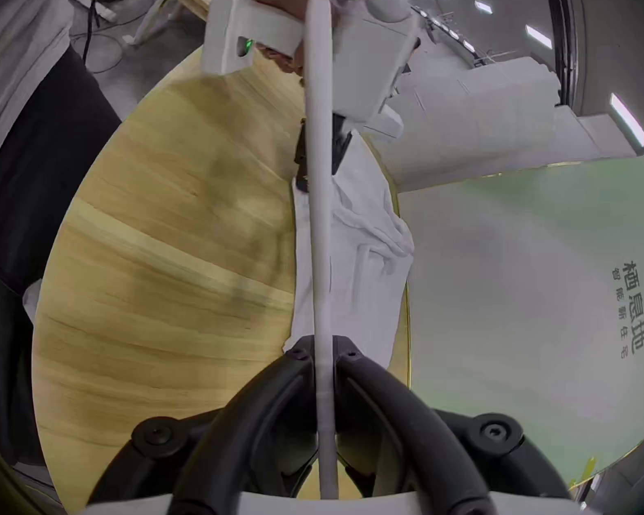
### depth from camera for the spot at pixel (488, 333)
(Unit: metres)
0.518 metres

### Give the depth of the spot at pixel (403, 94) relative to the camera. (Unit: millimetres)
555 millimetres

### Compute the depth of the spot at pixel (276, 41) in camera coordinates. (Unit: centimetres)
13.9 centimetres

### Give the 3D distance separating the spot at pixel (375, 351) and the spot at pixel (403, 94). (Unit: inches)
27.4 inches

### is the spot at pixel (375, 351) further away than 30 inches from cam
no

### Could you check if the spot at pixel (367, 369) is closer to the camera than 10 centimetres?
yes

